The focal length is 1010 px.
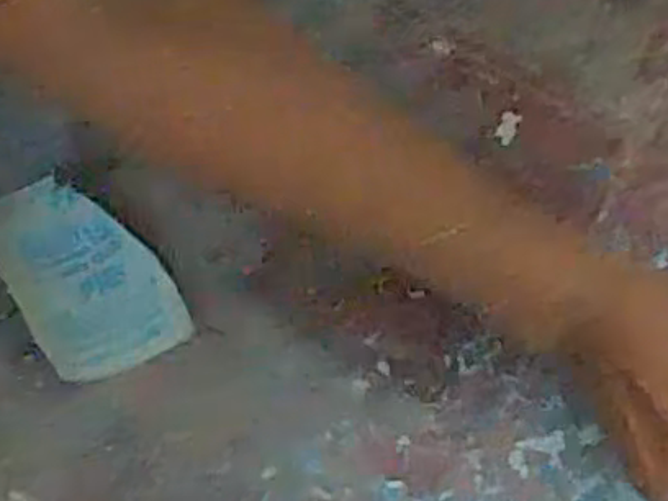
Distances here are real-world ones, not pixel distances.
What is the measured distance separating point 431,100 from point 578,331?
0.128 metres

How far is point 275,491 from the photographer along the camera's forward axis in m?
0.444

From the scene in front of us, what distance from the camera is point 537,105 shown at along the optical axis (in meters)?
0.505

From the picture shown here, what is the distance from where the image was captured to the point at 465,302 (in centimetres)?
47.2

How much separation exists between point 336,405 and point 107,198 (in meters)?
0.138

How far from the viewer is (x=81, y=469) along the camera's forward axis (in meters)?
0.440

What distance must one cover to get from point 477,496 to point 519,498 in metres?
0.018

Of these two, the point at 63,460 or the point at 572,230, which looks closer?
the point at 63,460

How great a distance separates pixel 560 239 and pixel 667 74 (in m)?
0.107

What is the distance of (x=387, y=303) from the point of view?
46.8cm

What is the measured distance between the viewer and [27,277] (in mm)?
451

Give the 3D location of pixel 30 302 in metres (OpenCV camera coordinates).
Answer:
(-0.137, 0.024, 0.450)

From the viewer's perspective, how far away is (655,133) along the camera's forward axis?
0.509 metres

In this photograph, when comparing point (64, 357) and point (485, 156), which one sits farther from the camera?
point (485, 156)

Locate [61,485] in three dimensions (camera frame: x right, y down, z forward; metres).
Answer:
(-0.118, 0.102, 0.438)

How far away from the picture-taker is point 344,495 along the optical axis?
1.459 ft

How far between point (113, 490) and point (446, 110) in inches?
9.26

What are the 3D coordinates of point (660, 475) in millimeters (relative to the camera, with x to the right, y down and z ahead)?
(122, 84, 400)

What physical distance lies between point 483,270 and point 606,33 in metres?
0.144

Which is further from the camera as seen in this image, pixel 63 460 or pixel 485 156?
pixel 485 156

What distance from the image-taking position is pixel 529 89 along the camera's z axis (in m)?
0.506
